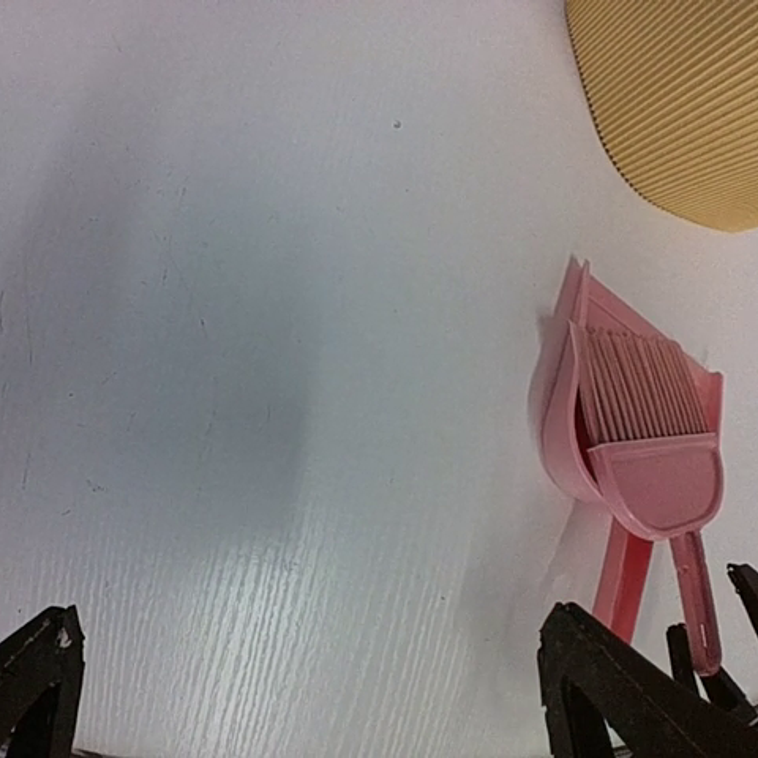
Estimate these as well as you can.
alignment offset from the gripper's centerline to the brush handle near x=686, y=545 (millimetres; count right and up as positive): (194, -90)
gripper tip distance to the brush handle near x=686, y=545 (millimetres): 236
